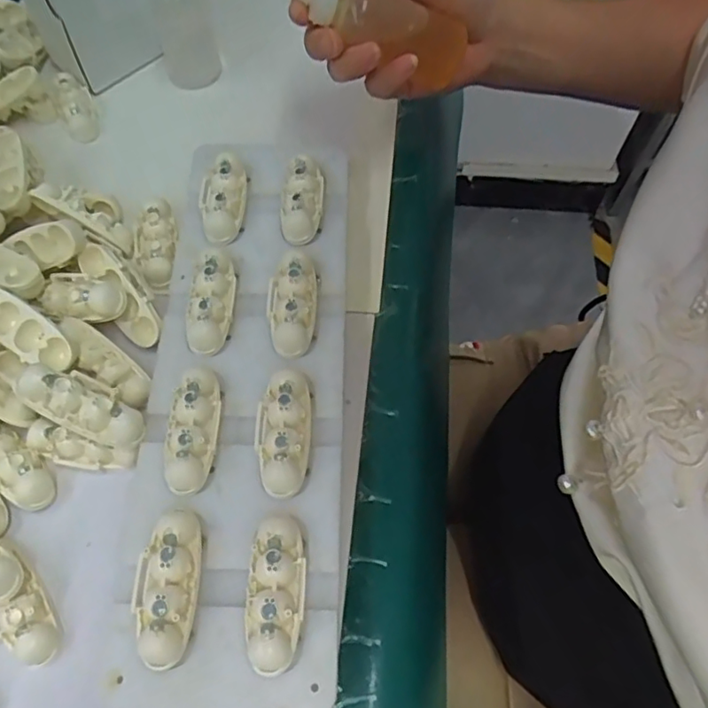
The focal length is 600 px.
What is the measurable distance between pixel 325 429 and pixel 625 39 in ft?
1.080

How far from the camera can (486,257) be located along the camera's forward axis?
141.0 centimetres

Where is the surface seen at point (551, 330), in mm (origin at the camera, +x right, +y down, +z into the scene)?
(175, -20, 541)

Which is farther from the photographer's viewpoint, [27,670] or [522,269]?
[522,269]

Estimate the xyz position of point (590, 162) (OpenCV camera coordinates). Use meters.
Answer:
(0.521, -0.423, 1.357)

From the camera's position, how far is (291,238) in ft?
1.134

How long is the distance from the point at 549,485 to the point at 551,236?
1.129 m

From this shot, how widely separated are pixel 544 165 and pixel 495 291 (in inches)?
11.62

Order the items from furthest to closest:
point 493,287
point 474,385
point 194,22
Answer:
point 493,287
point 474,385
point 194,22

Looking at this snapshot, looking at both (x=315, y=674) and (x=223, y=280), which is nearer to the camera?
(x=315, y=674)

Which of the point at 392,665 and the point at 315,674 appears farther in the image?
the point at 392,665

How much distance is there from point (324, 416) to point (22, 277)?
0.173 meters

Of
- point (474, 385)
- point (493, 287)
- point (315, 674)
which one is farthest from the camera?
point (493, 287)

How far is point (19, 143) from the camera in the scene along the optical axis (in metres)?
0.362

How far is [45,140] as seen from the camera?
1.340 feet

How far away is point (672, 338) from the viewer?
0.928 feet

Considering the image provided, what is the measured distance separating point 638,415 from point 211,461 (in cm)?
19.9

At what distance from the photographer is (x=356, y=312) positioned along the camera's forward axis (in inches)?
13.71

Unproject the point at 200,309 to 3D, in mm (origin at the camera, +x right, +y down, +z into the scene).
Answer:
(-80, -23, 311)

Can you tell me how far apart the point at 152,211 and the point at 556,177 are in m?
1.223

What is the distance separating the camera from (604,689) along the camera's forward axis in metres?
0.365

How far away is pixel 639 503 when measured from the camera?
25.5 cm

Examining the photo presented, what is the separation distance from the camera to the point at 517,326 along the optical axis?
1374 mm
